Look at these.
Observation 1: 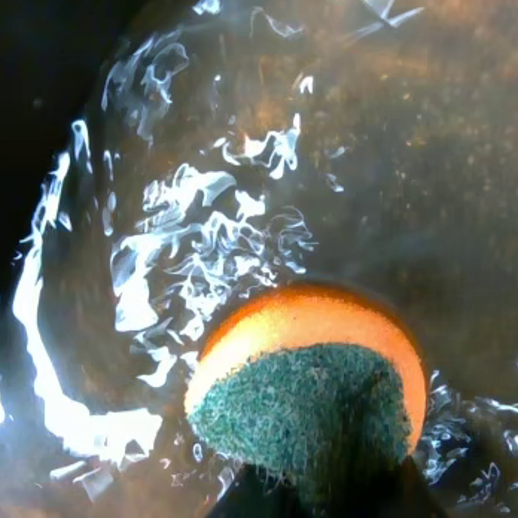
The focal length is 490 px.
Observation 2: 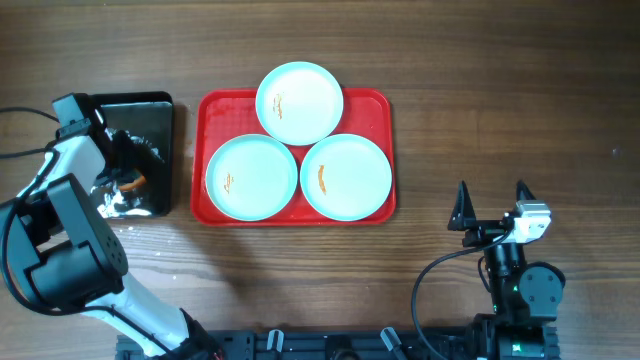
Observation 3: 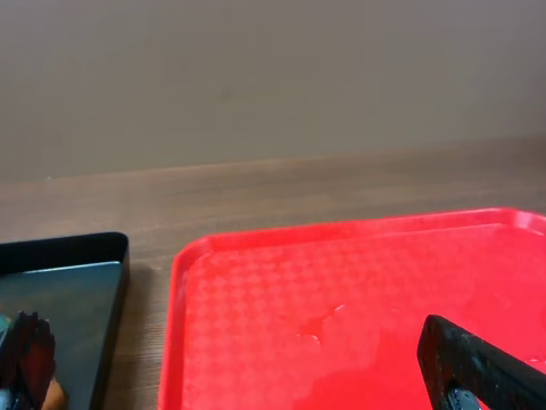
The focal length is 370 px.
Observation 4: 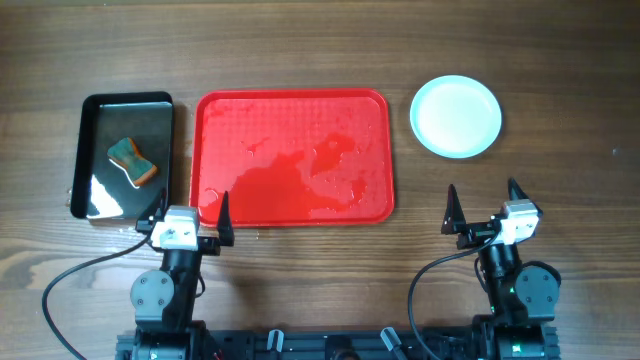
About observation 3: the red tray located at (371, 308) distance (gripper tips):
26 centimeters
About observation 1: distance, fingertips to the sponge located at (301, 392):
2 centimeters
